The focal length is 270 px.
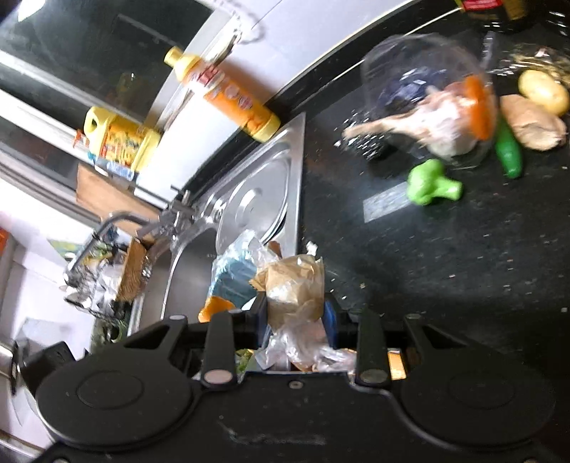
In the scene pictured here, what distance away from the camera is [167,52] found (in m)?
0.46

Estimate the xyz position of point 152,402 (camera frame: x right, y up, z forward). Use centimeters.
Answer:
(-3.0, -3.6, 4.2)

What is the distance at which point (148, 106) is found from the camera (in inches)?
23.62

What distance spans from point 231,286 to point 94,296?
4.091ft

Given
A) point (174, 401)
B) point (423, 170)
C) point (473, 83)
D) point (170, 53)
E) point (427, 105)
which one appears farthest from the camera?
point (170, 53)

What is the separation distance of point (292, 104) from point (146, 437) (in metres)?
0.49

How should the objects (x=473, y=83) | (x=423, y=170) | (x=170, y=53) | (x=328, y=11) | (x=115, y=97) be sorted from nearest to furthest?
(x=473, y=83) → (x=423, y=170) → (x=328, y=11) → (x=170, y=53) → (x=115, y=97)

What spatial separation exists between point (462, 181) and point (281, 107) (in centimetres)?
36.7

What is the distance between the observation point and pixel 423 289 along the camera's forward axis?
0.17 m

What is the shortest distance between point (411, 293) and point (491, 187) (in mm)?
101

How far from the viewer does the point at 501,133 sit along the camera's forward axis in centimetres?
13.8

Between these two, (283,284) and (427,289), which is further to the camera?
(427,289)

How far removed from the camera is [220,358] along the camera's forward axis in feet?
0.20

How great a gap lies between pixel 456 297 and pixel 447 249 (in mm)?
36

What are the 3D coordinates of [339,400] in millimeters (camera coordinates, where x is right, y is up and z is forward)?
(10, -36, 49)

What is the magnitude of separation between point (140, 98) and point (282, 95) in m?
0.46

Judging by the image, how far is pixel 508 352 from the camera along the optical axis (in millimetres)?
109

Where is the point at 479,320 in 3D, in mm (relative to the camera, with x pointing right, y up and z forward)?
(117, -54, 133)

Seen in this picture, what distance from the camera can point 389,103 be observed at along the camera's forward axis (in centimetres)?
17.7

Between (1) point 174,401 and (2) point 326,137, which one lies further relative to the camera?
(2) point 326,137

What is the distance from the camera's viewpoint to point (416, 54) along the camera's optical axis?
0.13 meters

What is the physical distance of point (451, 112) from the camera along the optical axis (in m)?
0.14

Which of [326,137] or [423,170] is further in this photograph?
[326,137]
